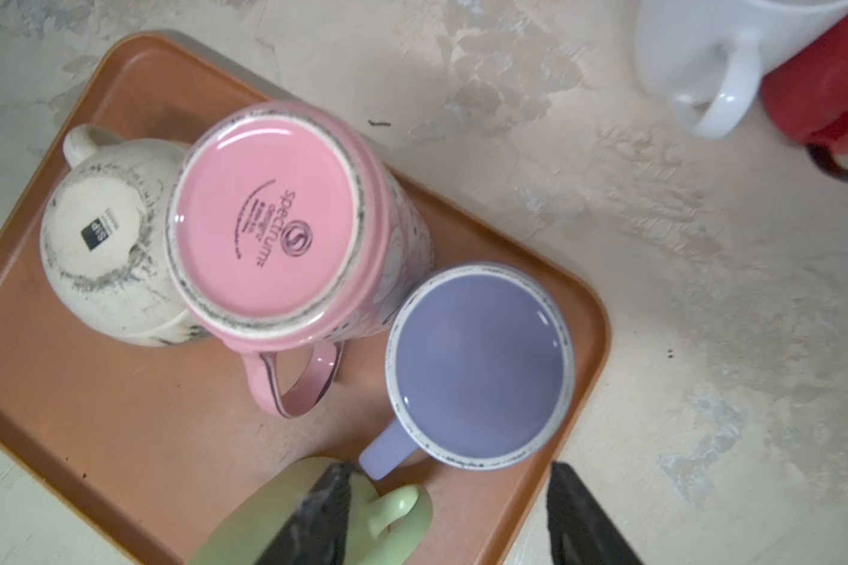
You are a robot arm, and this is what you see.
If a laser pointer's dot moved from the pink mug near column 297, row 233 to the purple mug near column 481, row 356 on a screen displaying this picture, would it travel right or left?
right
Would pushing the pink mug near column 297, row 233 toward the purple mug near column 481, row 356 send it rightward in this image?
yes
